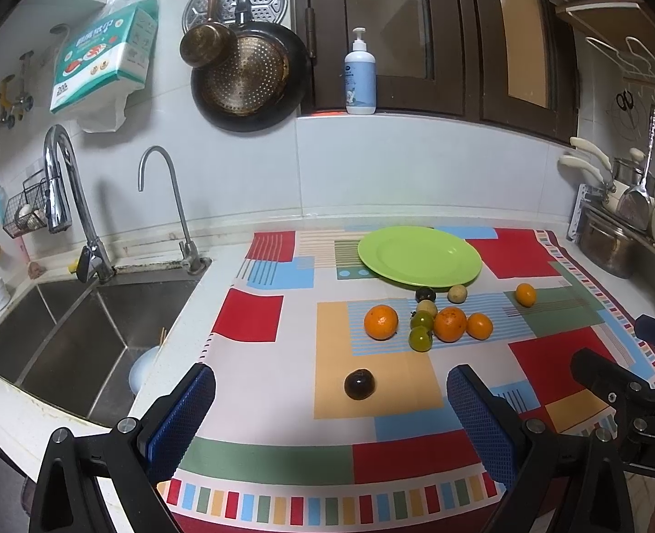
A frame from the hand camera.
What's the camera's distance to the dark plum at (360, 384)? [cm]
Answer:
24.3 cm.
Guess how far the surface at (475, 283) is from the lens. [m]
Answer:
0.410 m.
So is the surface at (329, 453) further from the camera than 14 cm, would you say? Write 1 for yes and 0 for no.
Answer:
1
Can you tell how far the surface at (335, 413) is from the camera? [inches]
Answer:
9.3 in.
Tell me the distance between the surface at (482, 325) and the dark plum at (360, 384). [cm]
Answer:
16.9 cm.
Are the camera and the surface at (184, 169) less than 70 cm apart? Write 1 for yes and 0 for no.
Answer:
1
